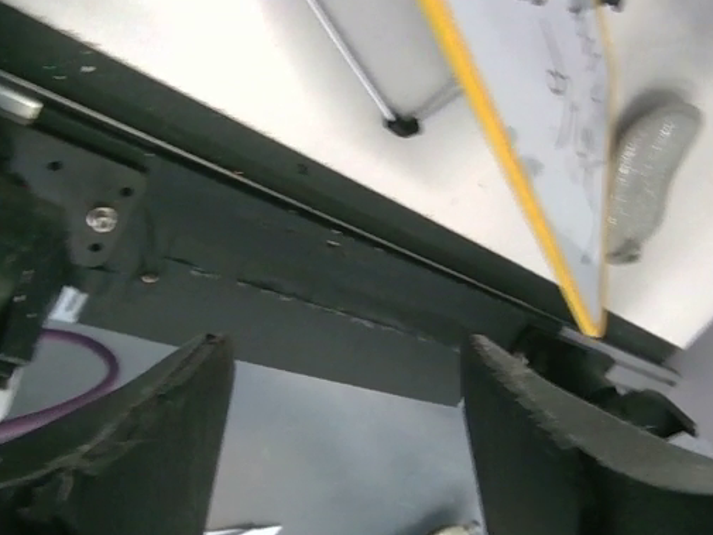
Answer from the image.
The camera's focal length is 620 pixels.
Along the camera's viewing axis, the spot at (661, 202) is 559 mm out.
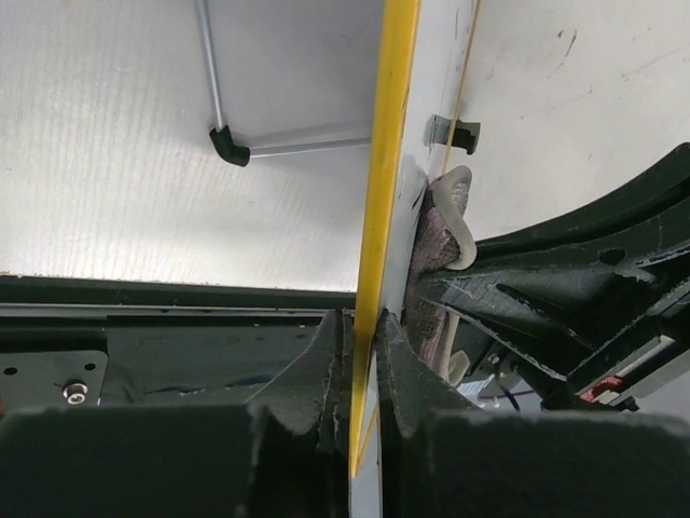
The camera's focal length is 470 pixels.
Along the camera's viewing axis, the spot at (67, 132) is 222 mm out.
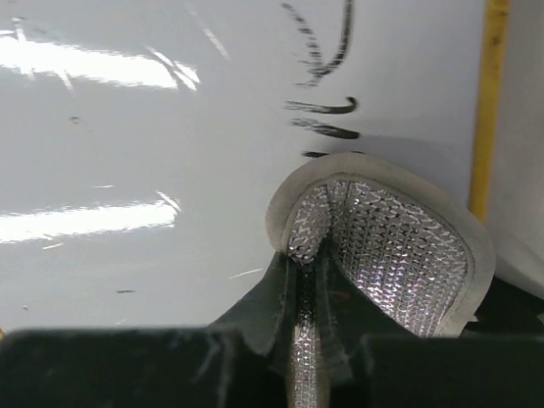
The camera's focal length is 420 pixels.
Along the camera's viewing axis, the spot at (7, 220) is 157 mm out.
